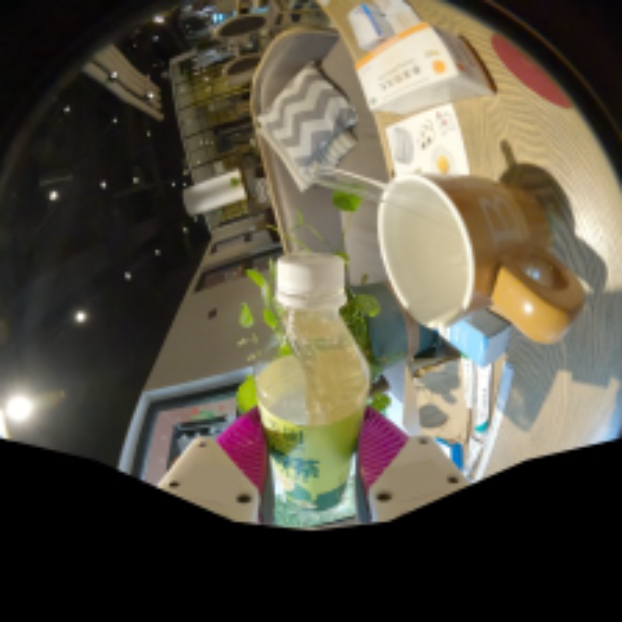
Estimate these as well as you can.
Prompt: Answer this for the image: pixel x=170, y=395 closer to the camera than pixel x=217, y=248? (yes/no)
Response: Yes.

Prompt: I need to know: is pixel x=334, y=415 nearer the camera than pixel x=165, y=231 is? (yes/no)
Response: Yes.

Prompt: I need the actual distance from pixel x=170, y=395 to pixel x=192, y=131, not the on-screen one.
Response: 5.75 m.

